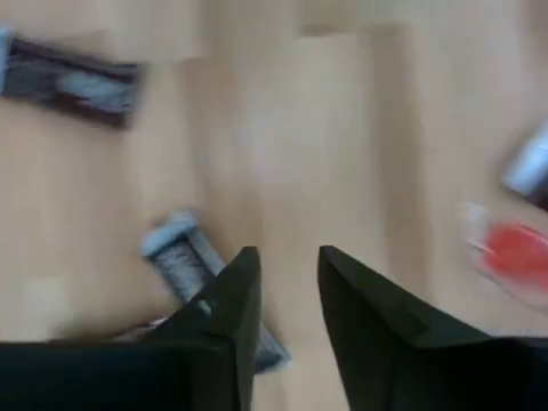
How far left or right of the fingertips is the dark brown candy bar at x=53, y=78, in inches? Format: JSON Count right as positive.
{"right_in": -4.3}

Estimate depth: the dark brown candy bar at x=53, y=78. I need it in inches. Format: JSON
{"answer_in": 6.8}

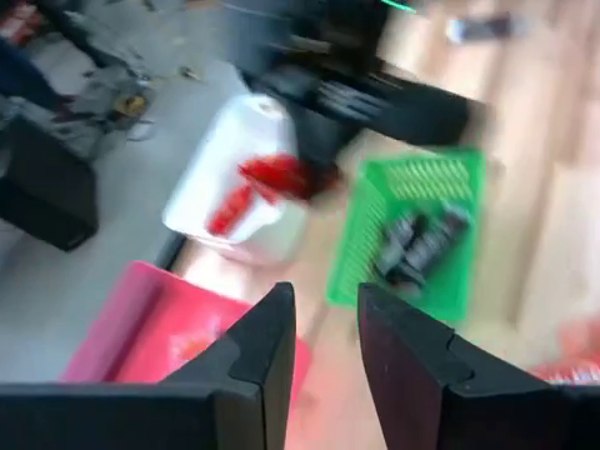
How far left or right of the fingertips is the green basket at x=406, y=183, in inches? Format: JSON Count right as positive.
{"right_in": 4.1}

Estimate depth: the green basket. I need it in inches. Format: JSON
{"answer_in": 15.7}

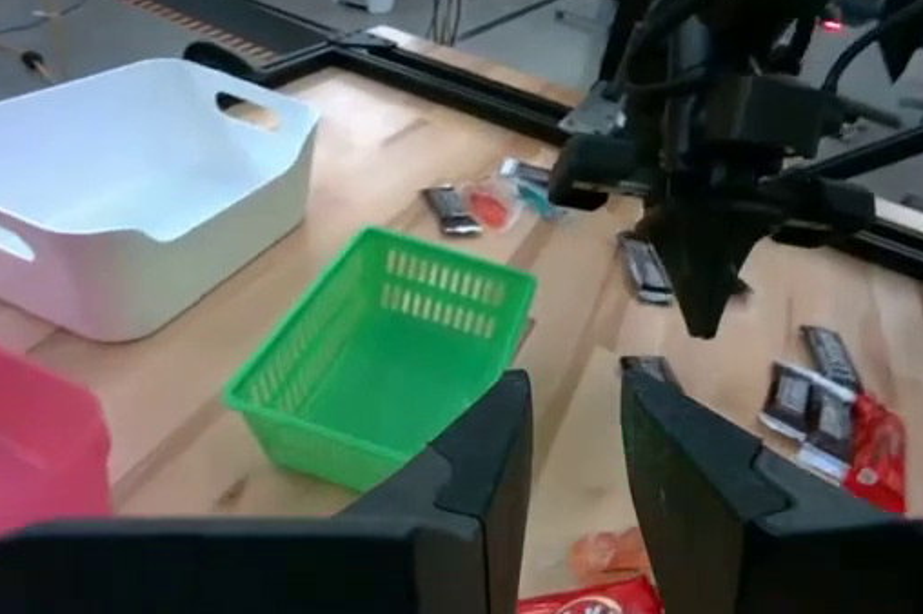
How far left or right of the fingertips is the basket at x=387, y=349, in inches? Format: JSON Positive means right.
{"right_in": -3.7}

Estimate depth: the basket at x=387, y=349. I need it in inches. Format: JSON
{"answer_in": 14.3}

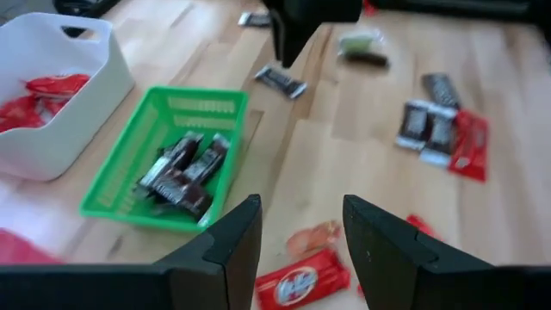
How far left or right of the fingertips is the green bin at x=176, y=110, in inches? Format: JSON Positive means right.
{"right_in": -5.0}

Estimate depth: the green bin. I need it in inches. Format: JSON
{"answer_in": 12.6}

